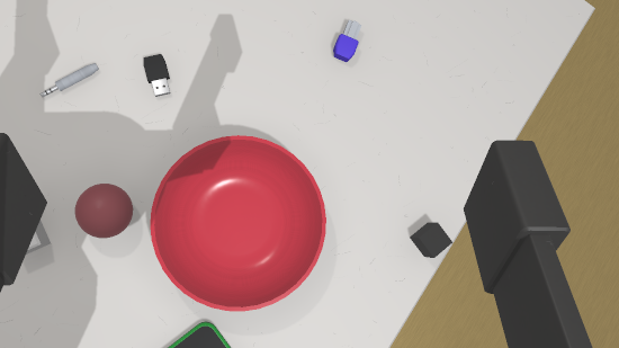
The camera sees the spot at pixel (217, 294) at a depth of 0.368 m.
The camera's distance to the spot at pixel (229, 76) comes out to 0.409 m.
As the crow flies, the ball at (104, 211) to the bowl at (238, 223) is 0.100 m.
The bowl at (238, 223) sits 0.394 m from the camera.
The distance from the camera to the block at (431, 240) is 0.403 m.
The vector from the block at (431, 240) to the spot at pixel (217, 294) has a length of 0.171 m.
